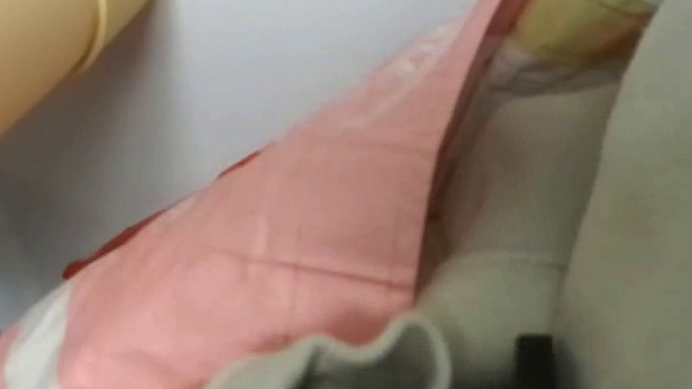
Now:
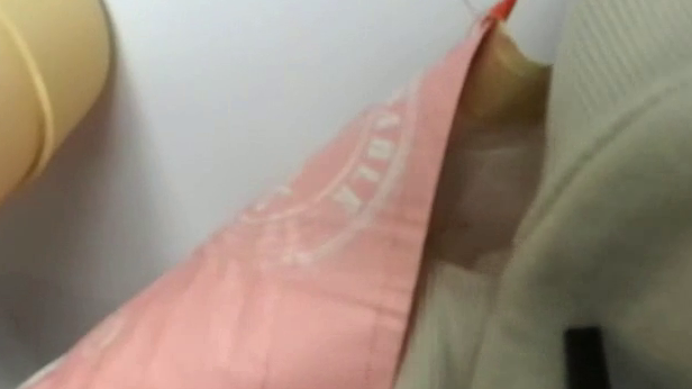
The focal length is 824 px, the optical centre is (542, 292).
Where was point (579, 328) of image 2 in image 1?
moved
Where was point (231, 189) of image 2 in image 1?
[257, 115]
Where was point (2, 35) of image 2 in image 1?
out of view
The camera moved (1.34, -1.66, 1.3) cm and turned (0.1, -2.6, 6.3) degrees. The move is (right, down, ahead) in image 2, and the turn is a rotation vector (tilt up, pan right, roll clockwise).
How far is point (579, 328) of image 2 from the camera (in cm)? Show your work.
Same point in image 1: it moved, so can't triangulate
Estimated depth ~ 14.6 cm
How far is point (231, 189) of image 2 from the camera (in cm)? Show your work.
Same point in image 1: (257, 115)
Lens distortion: small
Without the rotation = (257, 115) rotated by (-0.1, 2.6, -6.3) degrees = (281, 149)
Shift in x = 281 - 231 = 50 px
Pixels from centre = 281 - 542 = -261 px
Depth = (focal length * move right - pixels from centre * move ahead) / shift = (824 * 1.34 - (-261) * 1.3) / 50 = (1104.16 - (-339.3)) / 50 = 1443.46 / 50 = 28.9 cm
